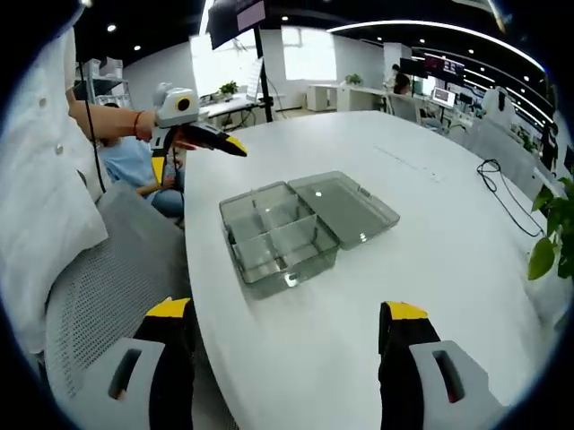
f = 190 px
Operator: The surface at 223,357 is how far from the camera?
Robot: 157 mm.
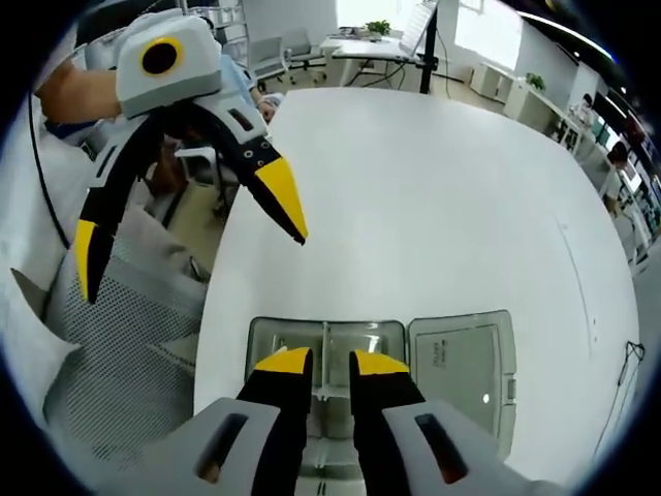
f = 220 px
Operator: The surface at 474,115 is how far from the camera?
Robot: 431 mm.
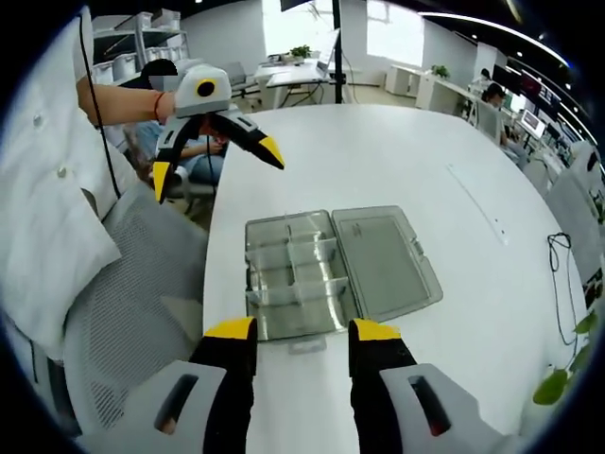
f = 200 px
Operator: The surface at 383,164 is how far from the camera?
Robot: 415 mm.
